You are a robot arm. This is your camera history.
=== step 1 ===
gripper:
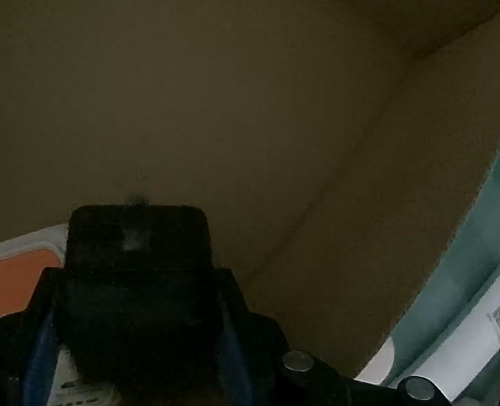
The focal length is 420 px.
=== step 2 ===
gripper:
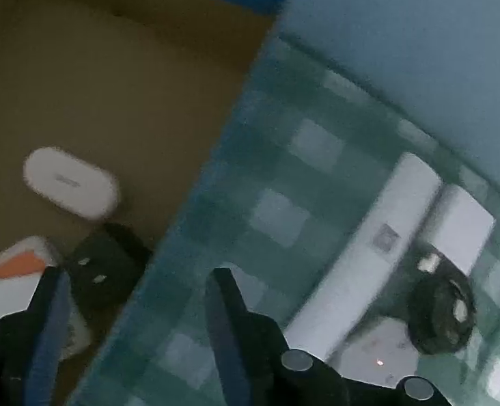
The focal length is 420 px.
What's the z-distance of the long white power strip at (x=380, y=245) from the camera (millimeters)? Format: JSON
{"value_mm": 298}
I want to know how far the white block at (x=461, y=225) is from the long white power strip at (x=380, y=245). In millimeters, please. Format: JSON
{"value_mm": 70}
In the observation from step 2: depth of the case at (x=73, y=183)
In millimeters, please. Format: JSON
{"value_mm": 256}
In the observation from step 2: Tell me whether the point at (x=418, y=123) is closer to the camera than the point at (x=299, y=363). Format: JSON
{"value": false}
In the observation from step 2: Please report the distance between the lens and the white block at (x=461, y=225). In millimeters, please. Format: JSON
{"value_mm": 293}
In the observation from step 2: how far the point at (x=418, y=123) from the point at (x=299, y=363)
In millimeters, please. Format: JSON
{"value_mm": 296}
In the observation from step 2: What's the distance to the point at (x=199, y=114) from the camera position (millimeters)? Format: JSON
{"value_mm": 296}
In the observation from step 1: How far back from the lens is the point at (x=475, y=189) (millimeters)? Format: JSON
{"value_mm": 87}
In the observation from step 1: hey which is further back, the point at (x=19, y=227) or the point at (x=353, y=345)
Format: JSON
{"value": "point at (x=19, y=227)"}
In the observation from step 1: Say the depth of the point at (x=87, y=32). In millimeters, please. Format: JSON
{"value_mm": 178}
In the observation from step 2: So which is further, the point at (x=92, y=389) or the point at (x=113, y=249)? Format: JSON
{"value": "point at (x=92, y=389)"}
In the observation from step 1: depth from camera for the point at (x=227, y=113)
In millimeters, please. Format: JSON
{"value_mm": 189}
